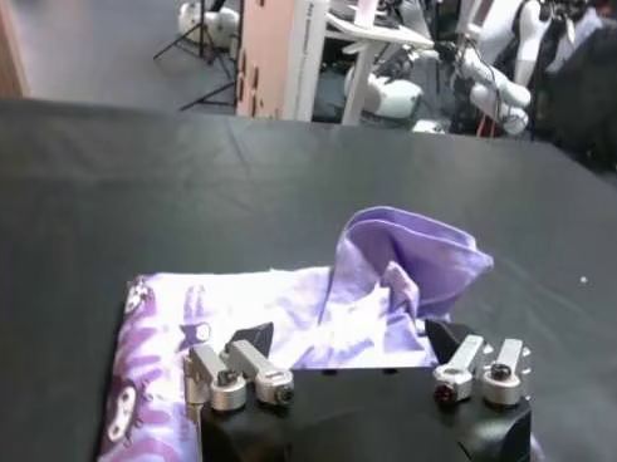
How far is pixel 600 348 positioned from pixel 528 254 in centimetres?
14.1

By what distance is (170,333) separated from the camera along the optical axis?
27.6 cm

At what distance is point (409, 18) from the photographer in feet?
8.890

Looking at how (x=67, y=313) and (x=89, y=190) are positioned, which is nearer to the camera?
(x=67, y=313)

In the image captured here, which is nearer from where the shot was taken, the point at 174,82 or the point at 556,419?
the point at 556,419

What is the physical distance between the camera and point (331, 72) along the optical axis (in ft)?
11.181

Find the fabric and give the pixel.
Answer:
(347, 339)

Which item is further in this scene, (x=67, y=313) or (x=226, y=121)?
(x=226, y=121)

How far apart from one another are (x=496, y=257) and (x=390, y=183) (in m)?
0.169

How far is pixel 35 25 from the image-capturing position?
2.937 metres

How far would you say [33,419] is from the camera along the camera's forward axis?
0.248m

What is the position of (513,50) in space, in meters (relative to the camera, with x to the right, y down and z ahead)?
(0.967, -0.850, 1.880)

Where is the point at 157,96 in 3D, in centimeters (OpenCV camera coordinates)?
(-89.5, -80.4, 252.0)

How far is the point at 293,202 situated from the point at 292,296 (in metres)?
0.188

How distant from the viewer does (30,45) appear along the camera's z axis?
267.8 cm

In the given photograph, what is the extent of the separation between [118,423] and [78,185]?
266 millimetres

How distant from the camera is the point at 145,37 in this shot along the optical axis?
3235 millimetres

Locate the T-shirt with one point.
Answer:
[366,283]

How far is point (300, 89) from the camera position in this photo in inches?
52.98
